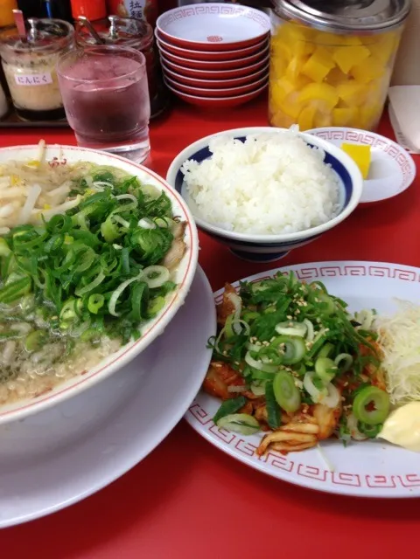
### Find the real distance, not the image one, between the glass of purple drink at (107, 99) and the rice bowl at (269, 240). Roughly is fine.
Approx. 20 cm.

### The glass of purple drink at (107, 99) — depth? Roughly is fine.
Approx. 60 cm.

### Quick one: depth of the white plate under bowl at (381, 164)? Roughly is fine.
Approx. 61 cm.

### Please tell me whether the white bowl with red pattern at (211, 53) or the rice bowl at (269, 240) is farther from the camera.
The white bowl with red pattern.

